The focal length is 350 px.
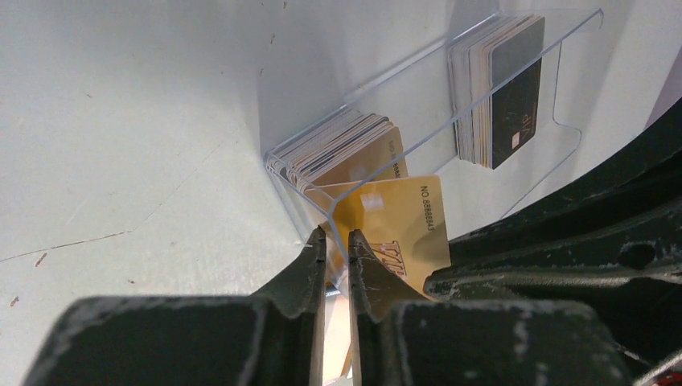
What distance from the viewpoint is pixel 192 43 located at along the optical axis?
0.14 m

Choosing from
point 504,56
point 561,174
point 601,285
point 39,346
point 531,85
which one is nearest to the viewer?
point 601,285

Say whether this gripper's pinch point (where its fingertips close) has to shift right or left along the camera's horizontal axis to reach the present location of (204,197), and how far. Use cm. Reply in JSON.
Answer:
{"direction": "left", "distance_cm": 6.4}

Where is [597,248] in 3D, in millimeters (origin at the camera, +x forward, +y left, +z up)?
(108, -80, -17)

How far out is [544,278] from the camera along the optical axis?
0.12m

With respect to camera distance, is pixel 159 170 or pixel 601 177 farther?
pixel 159 170

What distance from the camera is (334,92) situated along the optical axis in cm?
18.2

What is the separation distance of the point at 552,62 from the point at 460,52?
0.14 metres

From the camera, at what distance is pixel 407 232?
5.68 inches

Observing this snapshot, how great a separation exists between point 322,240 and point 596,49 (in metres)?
0.38

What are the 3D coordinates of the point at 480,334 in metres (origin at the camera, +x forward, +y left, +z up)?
(0.032, -0.013, -0.013)

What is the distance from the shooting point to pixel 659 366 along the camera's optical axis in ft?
0.36

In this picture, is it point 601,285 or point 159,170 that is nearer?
point 601,285

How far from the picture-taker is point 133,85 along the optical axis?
0.425 ft

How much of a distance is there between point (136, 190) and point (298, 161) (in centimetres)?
6.9

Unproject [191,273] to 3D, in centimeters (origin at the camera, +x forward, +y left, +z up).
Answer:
(17.5, 7.7, -4.1)

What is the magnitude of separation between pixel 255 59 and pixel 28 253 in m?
0.12

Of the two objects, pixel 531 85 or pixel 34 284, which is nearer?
pixel 34 284

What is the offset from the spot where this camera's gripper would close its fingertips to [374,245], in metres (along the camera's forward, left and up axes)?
(0.003, -0.015, -0.004)

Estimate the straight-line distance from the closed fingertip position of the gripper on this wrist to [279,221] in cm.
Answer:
5.7

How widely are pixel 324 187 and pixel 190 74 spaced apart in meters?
0.07

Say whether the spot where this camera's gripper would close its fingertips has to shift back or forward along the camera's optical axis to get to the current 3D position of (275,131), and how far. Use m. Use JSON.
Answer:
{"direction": "forward", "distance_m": 0.022}

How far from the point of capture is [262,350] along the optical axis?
3.2 cm

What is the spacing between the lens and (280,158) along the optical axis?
0.17 m

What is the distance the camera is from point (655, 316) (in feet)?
0.37

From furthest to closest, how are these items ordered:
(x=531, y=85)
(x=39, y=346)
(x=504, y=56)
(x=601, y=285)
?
(x=531, y=85), (x=504, y=56), (x=39, y=346), (x=601, y=285)

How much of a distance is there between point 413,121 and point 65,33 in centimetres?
17.8
